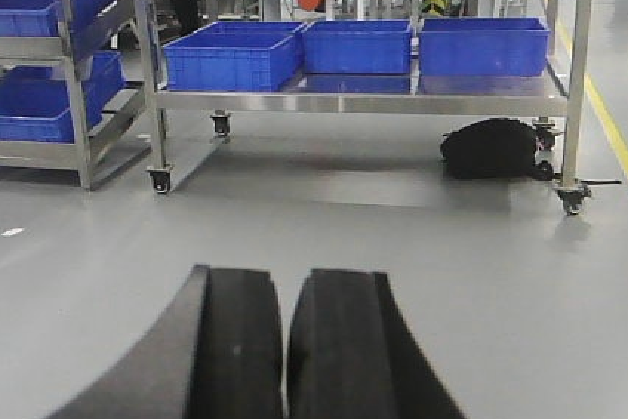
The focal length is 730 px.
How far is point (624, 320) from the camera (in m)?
1.740
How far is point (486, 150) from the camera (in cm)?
261.2
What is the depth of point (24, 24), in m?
2.593
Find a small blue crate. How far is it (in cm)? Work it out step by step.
Pixel: (458, 46)
Edges: (419, 47), (545, 47)
Size in pixels = 545 - 419 = 126 px
Physical size ~ 42.3 cm
Depth = focal length * physical size / size in pixels = 730 * 42.3 / 126 = 245.1 cm
